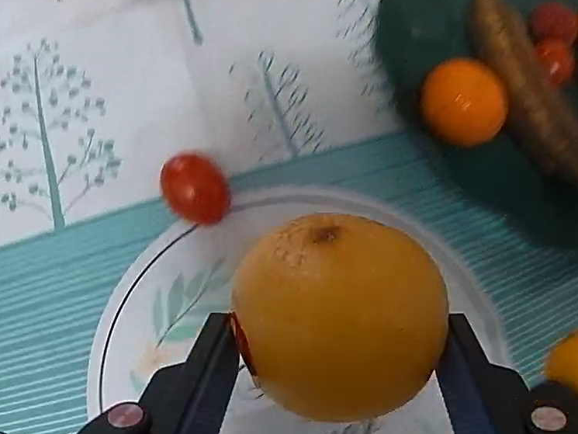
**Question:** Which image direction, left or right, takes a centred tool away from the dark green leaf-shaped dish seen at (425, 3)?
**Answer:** left

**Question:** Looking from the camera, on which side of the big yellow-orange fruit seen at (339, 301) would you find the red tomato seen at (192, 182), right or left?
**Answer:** left

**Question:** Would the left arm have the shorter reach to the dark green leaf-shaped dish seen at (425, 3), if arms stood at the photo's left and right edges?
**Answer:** no

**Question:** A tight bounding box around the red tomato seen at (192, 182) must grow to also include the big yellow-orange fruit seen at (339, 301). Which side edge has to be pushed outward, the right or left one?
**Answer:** right

